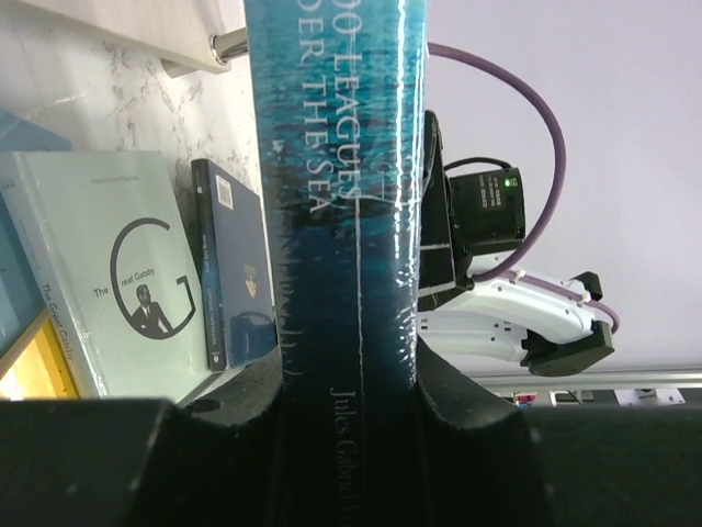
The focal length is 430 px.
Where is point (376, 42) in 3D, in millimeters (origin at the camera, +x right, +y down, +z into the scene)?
(3, -34, 65)

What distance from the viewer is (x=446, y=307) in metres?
0.419

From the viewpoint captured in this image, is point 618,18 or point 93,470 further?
point 618,18

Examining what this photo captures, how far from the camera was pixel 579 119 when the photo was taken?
71.4 centimetres

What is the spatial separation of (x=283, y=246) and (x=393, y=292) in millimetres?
21

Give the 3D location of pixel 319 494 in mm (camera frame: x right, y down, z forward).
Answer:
(-8, 47, 88)

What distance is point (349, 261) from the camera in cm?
7.4

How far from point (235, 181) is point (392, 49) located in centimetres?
47.3

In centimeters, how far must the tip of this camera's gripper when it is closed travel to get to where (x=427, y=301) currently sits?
24.1

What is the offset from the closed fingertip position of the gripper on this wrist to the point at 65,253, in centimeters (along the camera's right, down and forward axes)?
(-19.5, -2.7, 13.7)

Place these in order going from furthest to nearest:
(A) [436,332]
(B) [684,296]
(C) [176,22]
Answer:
(B) [684,296] → (A) [436,332] → (C) [176,22]

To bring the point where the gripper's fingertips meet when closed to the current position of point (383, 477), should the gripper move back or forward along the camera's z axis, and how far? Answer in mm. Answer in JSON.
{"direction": "back", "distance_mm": 63}

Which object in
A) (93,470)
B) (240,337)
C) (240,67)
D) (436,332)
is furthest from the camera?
(240,67)

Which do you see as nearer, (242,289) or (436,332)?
(242,289)

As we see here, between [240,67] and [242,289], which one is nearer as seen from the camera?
[242,289]

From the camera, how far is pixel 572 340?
472 mm

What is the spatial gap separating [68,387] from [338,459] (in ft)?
0.957

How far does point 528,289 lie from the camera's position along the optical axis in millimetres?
433

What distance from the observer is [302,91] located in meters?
0.066

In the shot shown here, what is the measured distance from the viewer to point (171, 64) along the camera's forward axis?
1.506 ft

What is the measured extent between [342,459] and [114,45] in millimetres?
461

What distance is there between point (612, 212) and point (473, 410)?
804 millimetres

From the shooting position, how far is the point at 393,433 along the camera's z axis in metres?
0.084

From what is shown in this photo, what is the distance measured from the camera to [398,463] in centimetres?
8.6

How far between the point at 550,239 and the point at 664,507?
827 mm

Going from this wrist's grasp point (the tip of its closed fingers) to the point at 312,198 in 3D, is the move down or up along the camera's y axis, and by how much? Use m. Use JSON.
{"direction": "up", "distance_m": 0.030}

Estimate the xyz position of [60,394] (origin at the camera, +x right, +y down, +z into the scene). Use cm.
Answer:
(-20.1, 8.8, 28.8)
